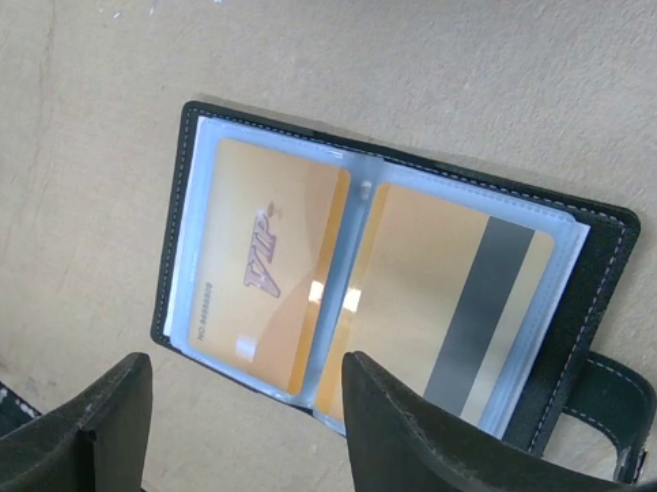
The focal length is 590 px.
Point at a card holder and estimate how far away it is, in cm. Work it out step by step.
Position in the image: (350, 190)
Opposite edges: (164, 237), (588, 347)
Size in the image = sqrt((588 - 164)**2 + (347 - 237)**2) = 438 px
Physical size ~ 15.6 cm
Distance = focal length * physical size / size in the image = 590 * 15.6 / 438 = 21.0 cm
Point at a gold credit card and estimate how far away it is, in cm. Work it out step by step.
Position in the image: (278, 192)
Opposite edges: (235, 368), (286, 153)
Size in the image = sqrt((286 - 235)**2 + (368 - 153)**2) = 221 px
Physical size ~ 8.5 cm
Distance = focal length * physical size / size in the image = 590 * 8.5 / 221 = 22.7 cm
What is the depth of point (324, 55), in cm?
19.9
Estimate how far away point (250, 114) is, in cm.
21.7
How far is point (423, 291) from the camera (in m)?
0.188
